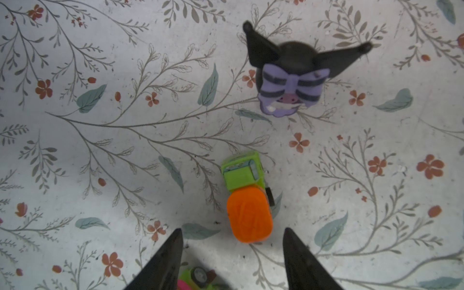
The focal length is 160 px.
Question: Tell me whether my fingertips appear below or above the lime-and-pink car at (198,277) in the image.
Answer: Above.

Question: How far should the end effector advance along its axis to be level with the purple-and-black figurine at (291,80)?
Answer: 0.020 m.

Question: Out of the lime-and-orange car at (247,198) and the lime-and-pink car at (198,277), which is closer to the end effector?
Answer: The lime-and-orange car.

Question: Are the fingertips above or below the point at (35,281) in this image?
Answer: Above.

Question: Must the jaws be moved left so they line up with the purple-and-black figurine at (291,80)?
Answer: No.

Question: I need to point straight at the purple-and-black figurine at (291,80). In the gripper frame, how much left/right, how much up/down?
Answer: 0.029 m right / 0.079 m up.

